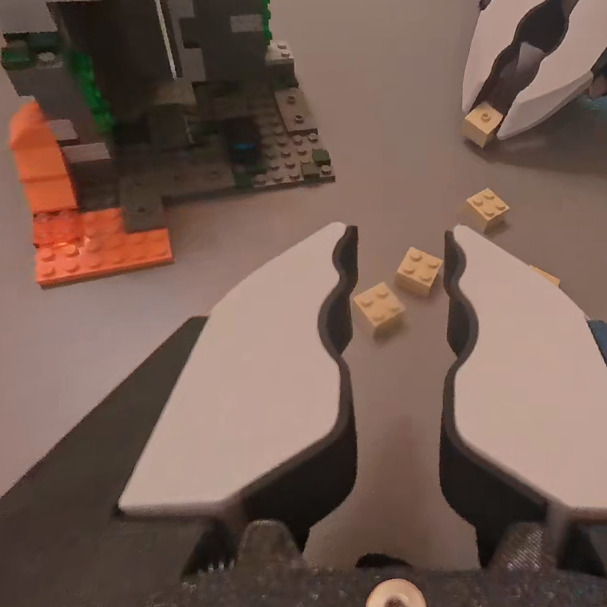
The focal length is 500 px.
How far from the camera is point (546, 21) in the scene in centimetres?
26.7

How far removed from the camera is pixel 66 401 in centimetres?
19.6

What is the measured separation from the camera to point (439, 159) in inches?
10.31

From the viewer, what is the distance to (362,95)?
0.950ft

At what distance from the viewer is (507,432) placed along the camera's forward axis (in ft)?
0.226

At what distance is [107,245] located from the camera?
0.227 metres

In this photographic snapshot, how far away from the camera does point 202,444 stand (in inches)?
2.97

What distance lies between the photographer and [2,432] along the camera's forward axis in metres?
0.191
